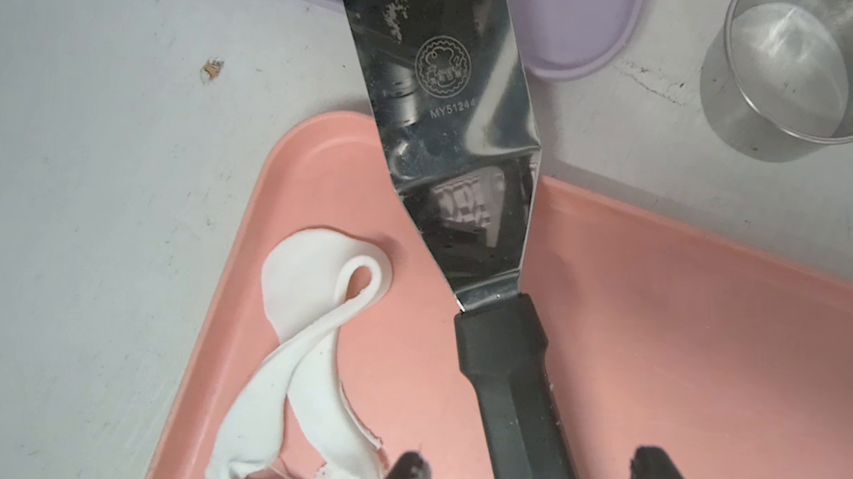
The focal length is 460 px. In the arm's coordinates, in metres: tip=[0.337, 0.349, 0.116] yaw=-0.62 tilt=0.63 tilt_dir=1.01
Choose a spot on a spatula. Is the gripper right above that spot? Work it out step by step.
Spatula: at (434, 55)
Spot straight below the gripper: (514, 404)
Gap right in the picture: about -0.027 m
Gap up in the picture: about 0.107 m
Picture right, in the arm's axes = (cos(yaw), sin(yaw)) = (cos(-0.62), sin(-0.62)) = (0.814, -0.581)
Picture up, in the arm's axes = (-sin(yaw), cos(yaw)) = (0.581, 0.814)
Move = gap right * picture right + gap up * picture up = -0.027 * (0.814, -0.581) + 0.107 * (0.581, 0.814) = (0.040, 0.103) m
New position = tip + move = (0.337, 0.349) + (0.040, 0.103) = (0.377, 0.452) m
Distance to move = sqrt(0.040^2 + 0.103^2) = 0.110 m
Lined up (within 0.02 m)? 0.110 >= 0.02, so no
